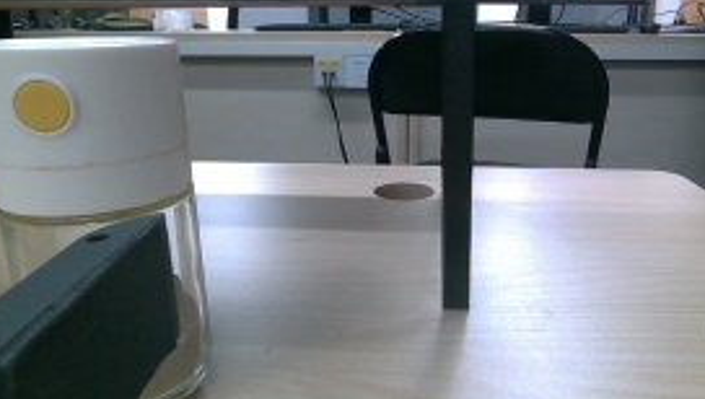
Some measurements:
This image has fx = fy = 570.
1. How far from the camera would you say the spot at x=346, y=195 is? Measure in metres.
~0.471 metres
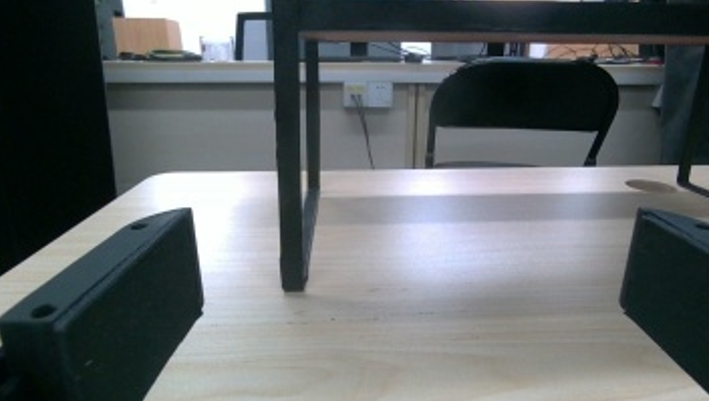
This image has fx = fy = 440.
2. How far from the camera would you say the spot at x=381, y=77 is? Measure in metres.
~1.476 metres
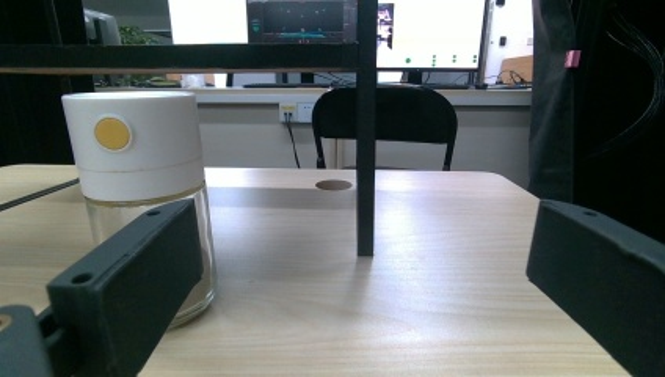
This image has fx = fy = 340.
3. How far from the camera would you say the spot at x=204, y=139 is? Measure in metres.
~1.599 metres
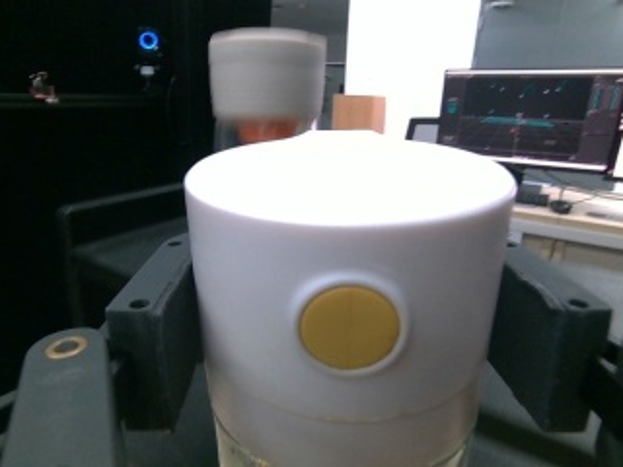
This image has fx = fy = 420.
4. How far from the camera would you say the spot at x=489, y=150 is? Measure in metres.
~1.649 metres
